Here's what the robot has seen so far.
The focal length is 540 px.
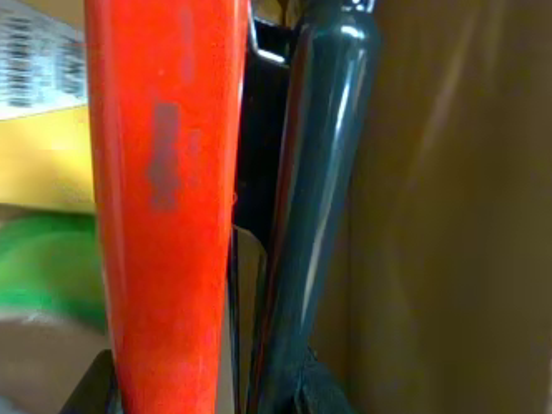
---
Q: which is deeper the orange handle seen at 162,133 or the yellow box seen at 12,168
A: the yellow box
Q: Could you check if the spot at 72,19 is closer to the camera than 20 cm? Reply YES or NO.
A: YES
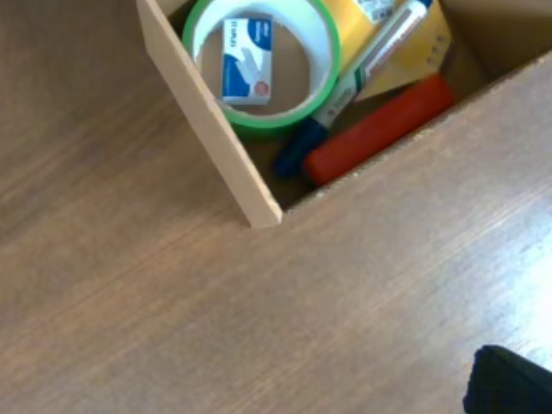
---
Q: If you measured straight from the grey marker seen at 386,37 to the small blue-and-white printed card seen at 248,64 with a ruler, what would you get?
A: about 8.5 cm
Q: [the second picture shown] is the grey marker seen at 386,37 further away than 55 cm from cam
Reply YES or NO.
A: NO
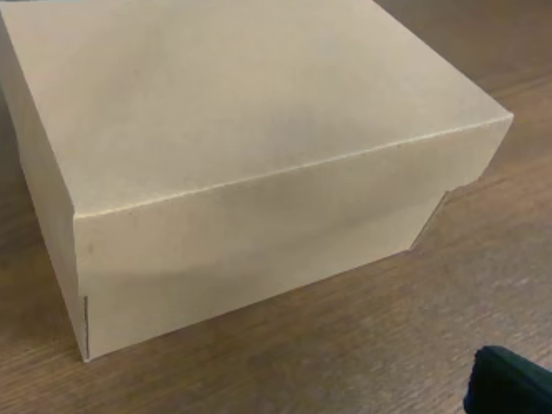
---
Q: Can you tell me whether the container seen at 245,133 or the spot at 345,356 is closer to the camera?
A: the container seen at 245,133
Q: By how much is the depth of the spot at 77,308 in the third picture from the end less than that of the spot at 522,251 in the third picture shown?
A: 23.8 cm
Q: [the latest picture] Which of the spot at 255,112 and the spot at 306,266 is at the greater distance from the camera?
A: the spot at 306,266
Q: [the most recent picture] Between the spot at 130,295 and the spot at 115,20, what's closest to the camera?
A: the spot at 130,295
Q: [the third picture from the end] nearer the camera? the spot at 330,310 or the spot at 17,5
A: the spot at 17,5
